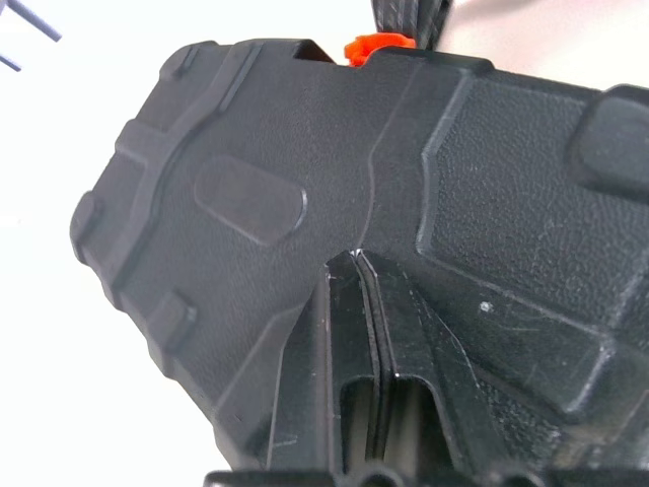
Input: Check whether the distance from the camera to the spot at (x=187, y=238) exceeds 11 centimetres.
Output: yes
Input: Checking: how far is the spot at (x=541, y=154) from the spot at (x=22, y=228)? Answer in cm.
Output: 35.4 centimetres
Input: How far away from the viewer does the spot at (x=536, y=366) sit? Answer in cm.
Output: 7.6 centimetres
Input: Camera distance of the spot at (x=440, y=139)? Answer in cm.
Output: 10.3 centimetres
